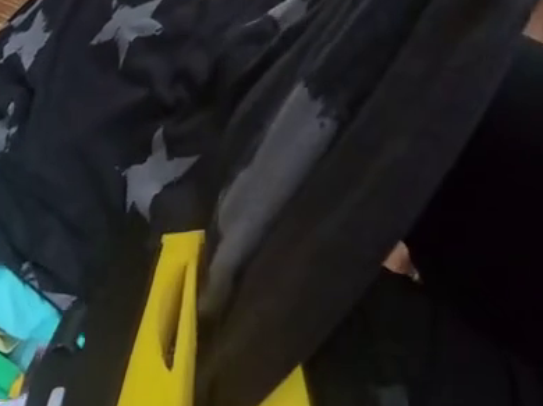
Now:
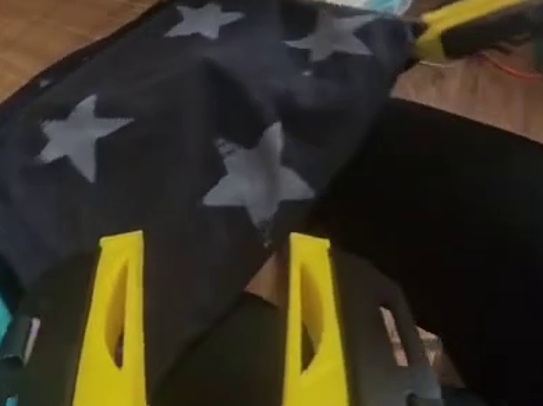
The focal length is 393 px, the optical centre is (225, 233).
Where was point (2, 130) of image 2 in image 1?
[2, 67]
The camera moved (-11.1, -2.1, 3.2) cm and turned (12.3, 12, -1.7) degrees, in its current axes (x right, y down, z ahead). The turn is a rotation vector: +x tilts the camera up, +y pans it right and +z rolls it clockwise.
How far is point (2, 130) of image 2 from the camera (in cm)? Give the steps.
In image 1: (2, 67)
Lens distortion: too large to triangulate
Depth by eye: about 29.0 cm
